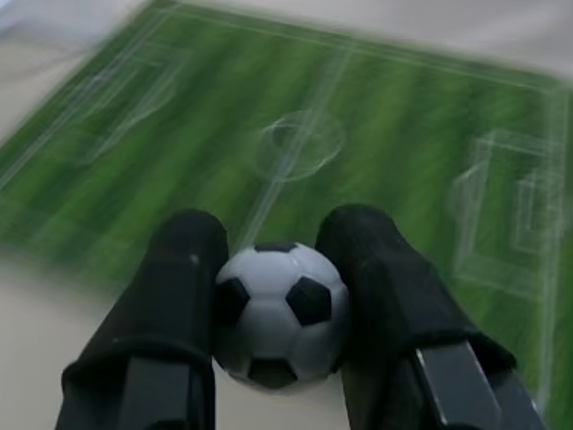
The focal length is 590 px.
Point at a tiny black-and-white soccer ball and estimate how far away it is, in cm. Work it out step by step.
Pixel: (278, 311)
Opposite edges: (282, 245), (282, 388)
Size in pixels = 388 - 245 = 143 px
Real size ≈ 2.0 cm
Distance = focal length * real size / size in pixels = 590 * 2.0 / 143 = 8.3 cm
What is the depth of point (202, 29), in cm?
33.1
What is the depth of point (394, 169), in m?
0.241
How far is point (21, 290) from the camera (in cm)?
21.0
